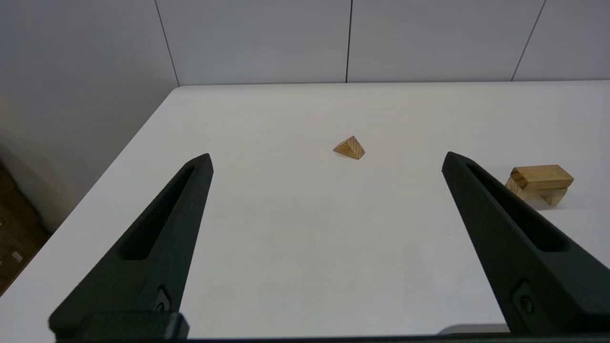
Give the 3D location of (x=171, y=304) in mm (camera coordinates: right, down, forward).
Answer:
(-34, 32, 76)

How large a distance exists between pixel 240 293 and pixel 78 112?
29.52 inches

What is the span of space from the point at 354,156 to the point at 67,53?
2.237ft

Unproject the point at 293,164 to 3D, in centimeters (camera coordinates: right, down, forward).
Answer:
(-2.4, -1.6, 47.4)

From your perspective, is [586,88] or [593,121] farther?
[586,88]

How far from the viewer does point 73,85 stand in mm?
727

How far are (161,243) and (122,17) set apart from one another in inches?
29.08

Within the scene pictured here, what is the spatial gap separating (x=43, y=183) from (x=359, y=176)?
40.28 inches

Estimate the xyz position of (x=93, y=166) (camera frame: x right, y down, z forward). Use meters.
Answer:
(-0.630, -0.027, 0.891)

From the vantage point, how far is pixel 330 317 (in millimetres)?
290

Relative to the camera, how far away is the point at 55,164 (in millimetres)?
888

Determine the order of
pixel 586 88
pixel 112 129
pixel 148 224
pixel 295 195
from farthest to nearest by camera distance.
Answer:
1. pixel 112 129
2. pixel 586 88
3. pixel 295 195
4. pixel 148 224

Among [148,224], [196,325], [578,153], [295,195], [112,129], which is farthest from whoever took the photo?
[112,129]

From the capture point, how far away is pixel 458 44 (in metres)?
0.667

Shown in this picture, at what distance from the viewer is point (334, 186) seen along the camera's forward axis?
0.433 m

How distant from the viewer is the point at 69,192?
3.165 ft

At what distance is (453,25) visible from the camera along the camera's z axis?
0.642 m

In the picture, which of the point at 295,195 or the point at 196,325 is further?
the point at 295,195

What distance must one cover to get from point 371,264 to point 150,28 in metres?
0.649

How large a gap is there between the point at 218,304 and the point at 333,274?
0.120m

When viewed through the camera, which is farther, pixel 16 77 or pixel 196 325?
pixel 16 77

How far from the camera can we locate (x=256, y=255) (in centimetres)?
34.5

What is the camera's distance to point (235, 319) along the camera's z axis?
288 millimetres
